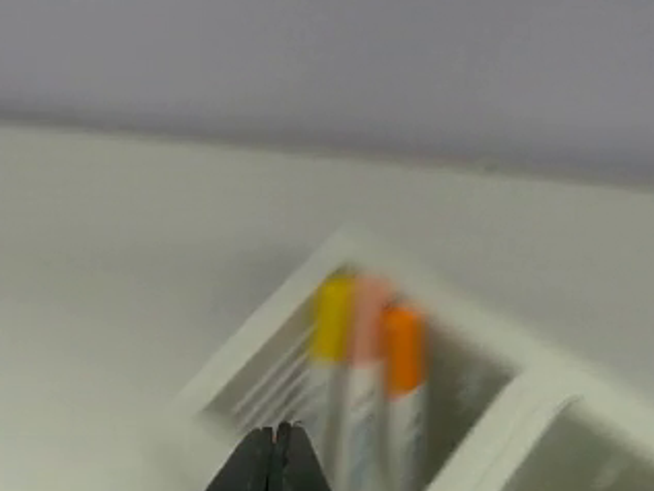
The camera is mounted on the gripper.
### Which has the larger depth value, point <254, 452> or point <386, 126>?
point <386, 126>

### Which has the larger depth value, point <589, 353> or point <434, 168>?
point <434, 168>

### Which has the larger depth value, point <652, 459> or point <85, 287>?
point <85, 287>

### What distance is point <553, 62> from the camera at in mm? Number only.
424

